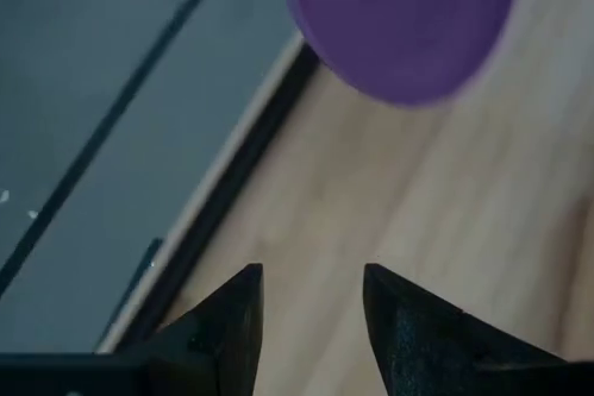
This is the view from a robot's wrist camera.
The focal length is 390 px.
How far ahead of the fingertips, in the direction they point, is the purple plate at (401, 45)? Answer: around 0.163 meters
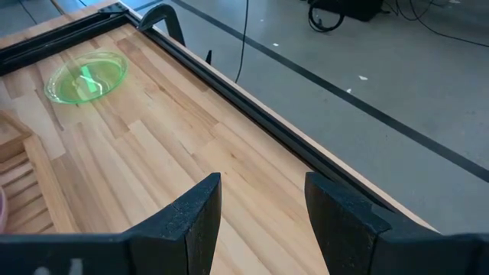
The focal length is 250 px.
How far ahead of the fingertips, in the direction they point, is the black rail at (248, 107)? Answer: around 0.305 meters
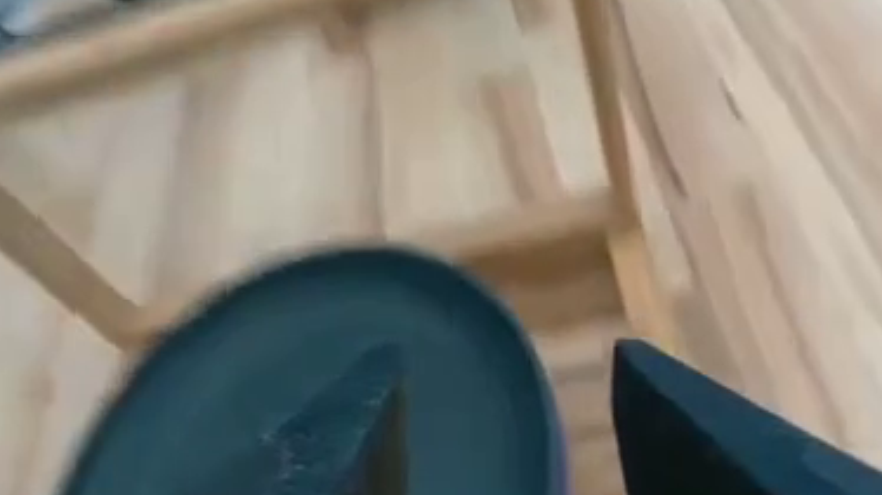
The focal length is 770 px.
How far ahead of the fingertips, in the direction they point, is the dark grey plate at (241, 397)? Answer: around 0.162 meters
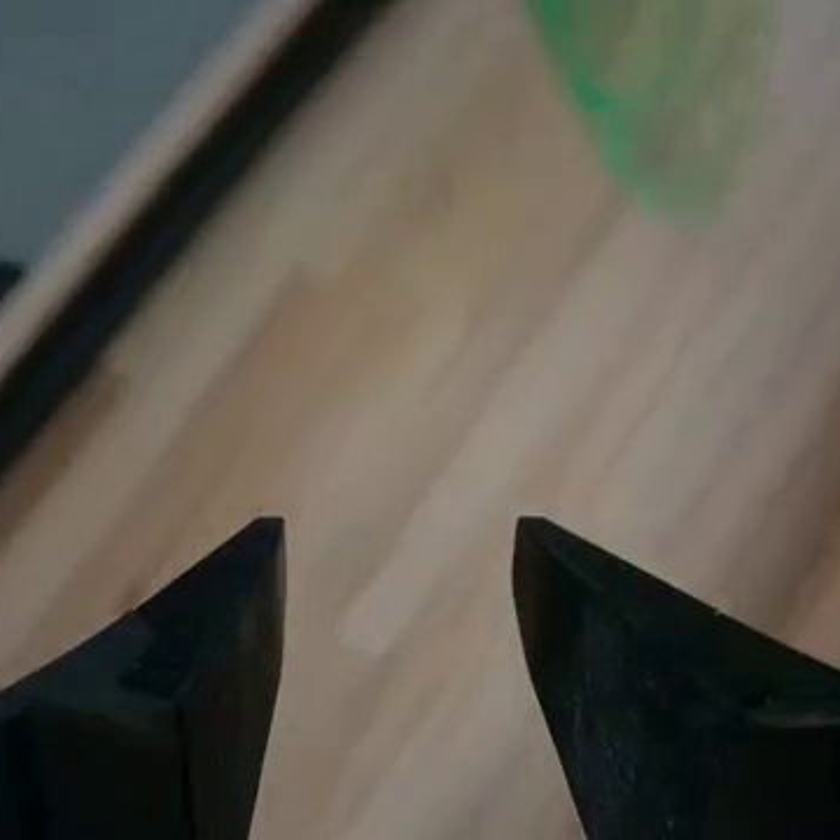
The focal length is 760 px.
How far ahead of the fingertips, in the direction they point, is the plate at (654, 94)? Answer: around 0.256 meters
